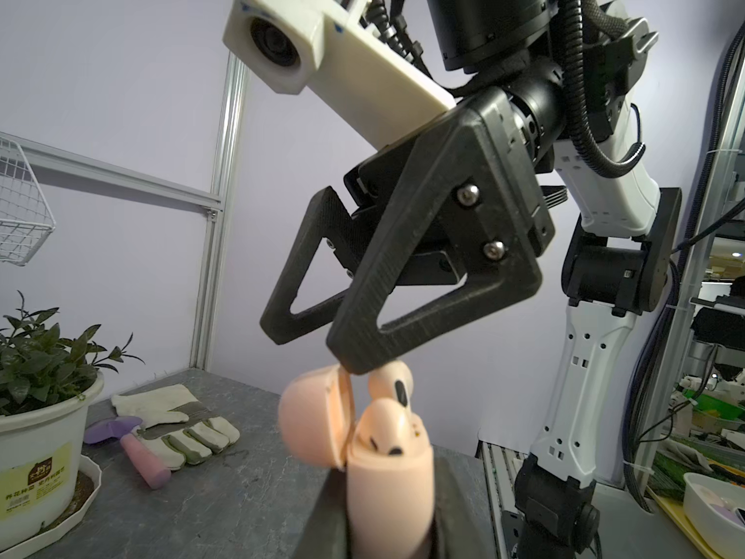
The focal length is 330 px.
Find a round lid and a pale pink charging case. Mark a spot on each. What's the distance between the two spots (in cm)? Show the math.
Round lid: at (313, 419), depth ≈ 8.0 cm
Pale pink charging case: at (389, 501), depth ≈ 6.9 cm
Gap in the image plane ≈ 2.2 cm
Depth gap = 8.0 − 6.9 = 1.1 cm
Distance = √(gap in the image plane² + depth gap²) = √(2.2² + 1.1²) = 2.5 cm
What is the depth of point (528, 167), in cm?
10.8
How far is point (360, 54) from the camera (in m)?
0.11
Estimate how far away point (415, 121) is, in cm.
12.2
